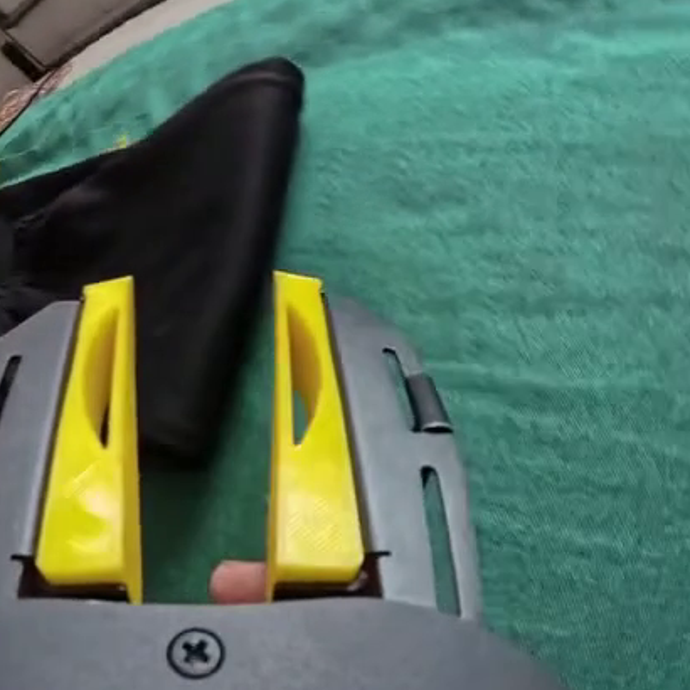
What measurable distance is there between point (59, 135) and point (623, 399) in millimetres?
766

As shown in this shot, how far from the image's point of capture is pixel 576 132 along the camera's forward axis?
0.229m

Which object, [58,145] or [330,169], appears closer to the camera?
[330,169]

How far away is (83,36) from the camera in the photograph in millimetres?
1252

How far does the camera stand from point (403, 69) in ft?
1.009

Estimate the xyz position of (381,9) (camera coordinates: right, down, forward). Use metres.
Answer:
(0.047, -0.280, 0.347)

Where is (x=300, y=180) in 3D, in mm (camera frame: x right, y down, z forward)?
(-26, -104, 292)

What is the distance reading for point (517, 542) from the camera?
0.541 feet

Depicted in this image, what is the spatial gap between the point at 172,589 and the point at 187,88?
1.541 ft

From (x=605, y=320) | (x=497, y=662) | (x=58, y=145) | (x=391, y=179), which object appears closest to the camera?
(x=497, y=662)

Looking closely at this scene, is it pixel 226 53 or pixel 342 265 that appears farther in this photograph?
pixel 226 53

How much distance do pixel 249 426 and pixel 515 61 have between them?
273mm

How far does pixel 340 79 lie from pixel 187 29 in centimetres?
33.4

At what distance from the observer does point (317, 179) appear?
11.25 inches

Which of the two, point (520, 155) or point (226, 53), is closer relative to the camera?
point (520, 155)

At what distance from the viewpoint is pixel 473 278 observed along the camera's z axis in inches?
8.58

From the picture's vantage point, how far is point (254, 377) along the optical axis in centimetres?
23.4

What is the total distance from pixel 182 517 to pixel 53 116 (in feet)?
2.431

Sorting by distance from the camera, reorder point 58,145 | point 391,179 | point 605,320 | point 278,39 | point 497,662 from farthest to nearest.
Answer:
1. point 58,145
2. point 278,39
3. point 391,179
4. point 605,320
5. point 497,662

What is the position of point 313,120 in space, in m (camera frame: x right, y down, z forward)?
(-0.017, -0.160, 0.317)

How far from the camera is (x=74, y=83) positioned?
67.0cm

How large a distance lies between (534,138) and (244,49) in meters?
0.331

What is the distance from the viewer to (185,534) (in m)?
0.214
